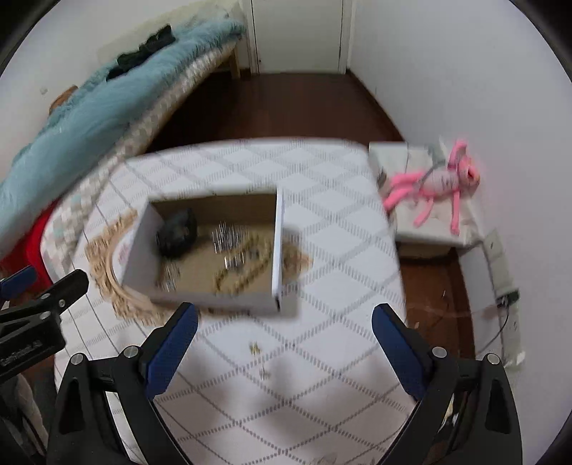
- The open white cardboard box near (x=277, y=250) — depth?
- 7.8in.
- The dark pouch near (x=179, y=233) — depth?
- 9.6in.
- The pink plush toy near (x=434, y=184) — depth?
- 22.6in.
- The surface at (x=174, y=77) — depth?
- 24.4in.
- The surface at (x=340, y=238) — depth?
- 11.1in.
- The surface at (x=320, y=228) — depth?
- 11.4in.
